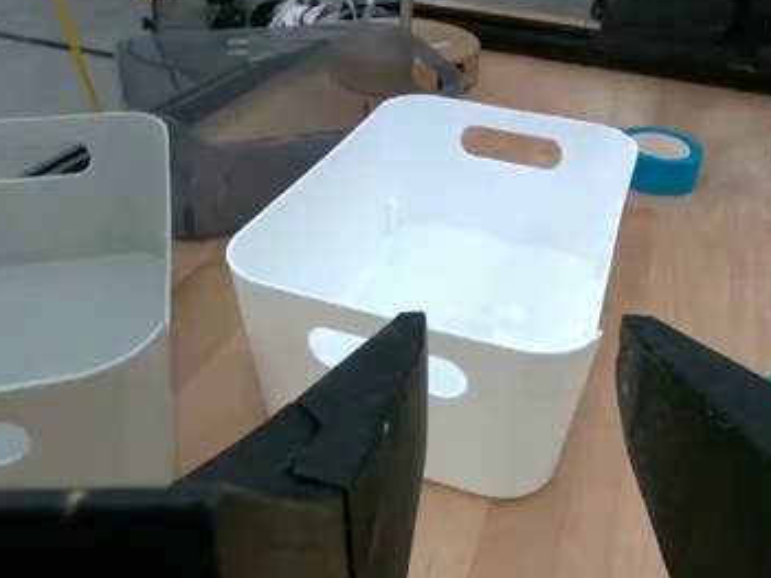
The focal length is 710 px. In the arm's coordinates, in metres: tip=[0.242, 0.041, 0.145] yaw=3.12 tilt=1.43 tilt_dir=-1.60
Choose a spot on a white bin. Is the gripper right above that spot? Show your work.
White bin: pixel (425, 284)
Going straight down, the gripper lands: below the picture
Error right in the picture ≈ -0.016 m
Error up in the picture ≈ 0.232 m
Picture right, in the arm's axes = (cos(yaw), sin(yaw)) = (cos(3.12), sin(3.12)) = (-1.000, 0.022)
Picture up, in the arm's axes = (-sin(yaw), cos(yaw)) = (-0.022, -1.000)
Move = error right × picture right + error up × picture up = -0.016 × (-1.000, 0.022) + 0.232 × (-0.022, -1.000) = (0.011, -0.232) m
New position = tip + move = (0.242, 0.041) + (0.011, -0.232) = (0.253, -0.191) m
Length of the move = √(0.011² + (-0.232)²) = 0.232 m
Lined up (within 0.02 m)? 0.232 ≥ 0.02, so no
